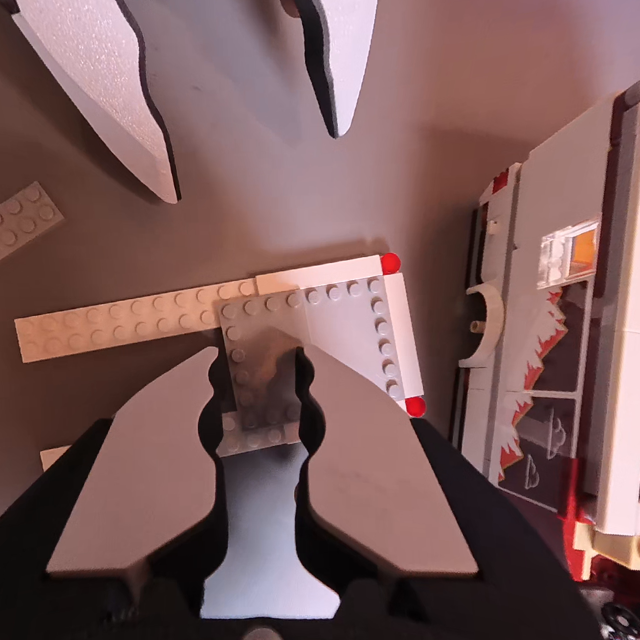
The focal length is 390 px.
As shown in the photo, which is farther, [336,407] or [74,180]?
[74,180]

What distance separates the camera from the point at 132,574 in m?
0.05

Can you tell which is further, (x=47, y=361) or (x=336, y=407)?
(x=47, y=361)

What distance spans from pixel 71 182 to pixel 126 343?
6.3 centimetres

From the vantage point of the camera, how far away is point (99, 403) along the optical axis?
134mm

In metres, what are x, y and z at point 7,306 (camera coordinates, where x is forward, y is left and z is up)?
(0.131, 0.115, 0.005)

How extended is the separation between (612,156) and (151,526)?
142mm

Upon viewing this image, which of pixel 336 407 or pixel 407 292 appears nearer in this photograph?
pixel 336 407

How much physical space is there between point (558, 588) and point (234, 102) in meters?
0.17

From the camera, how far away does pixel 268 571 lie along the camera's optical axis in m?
0.14

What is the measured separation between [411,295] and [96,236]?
4.89 inches

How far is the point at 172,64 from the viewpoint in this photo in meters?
0.16

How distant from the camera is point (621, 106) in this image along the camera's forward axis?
0.404 ft

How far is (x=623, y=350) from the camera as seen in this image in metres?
0.10

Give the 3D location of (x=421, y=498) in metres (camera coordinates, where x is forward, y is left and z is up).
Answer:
(0.074, -0.019, -0.034)

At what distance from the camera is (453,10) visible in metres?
0.19

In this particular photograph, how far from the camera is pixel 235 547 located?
0.453ft

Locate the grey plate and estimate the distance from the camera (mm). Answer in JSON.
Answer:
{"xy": [342, 339], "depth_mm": 153}
